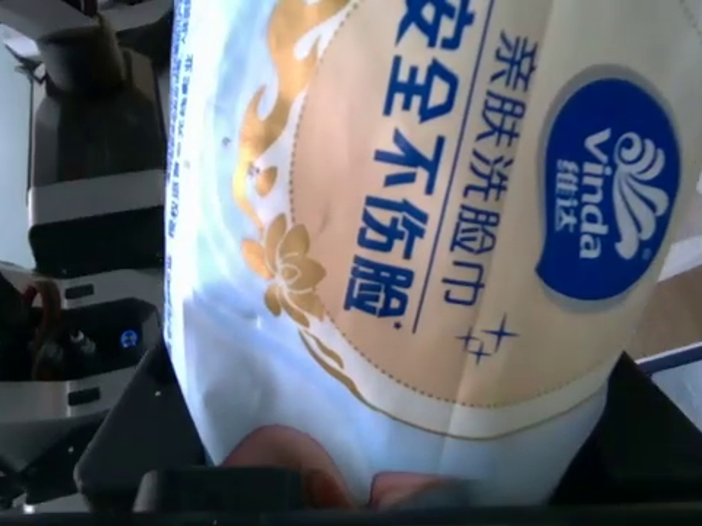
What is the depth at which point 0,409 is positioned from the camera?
0.38 metres

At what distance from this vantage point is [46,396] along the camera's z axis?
405mm

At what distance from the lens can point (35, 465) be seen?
40.1 cm

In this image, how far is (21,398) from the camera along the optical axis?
1.288 ft
